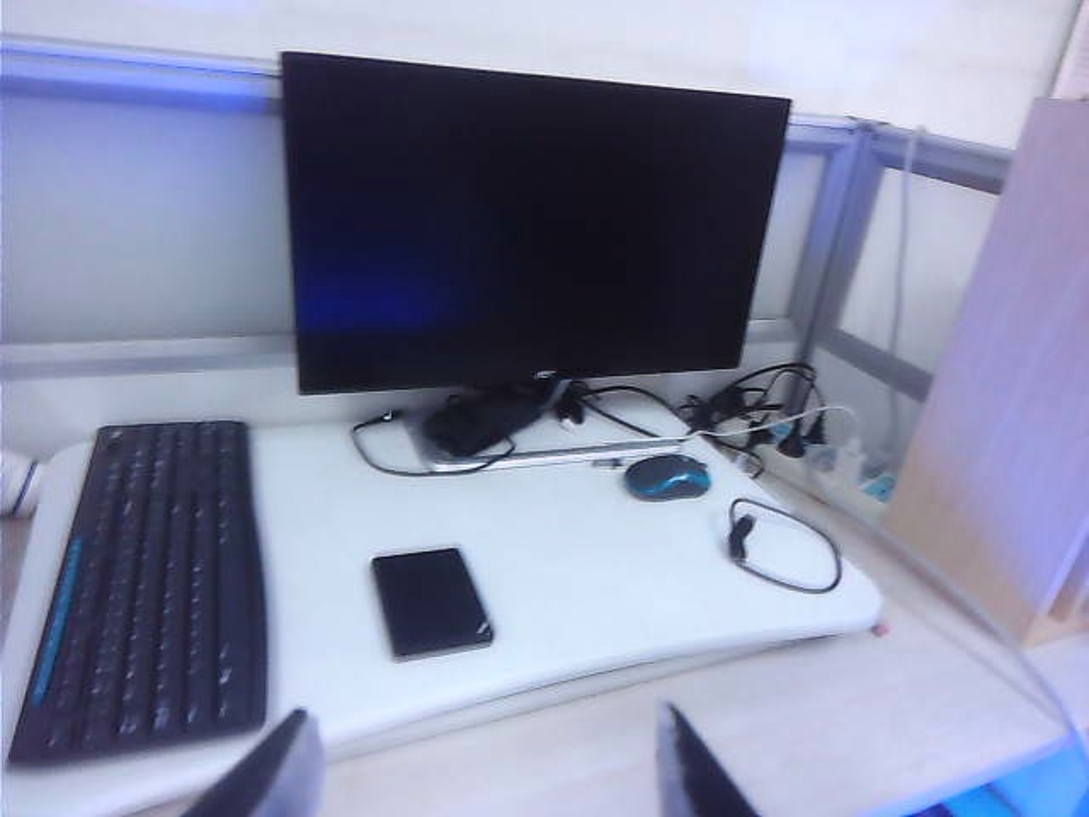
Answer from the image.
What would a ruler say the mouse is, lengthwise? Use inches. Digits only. 3.6
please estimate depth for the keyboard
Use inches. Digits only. 21.6
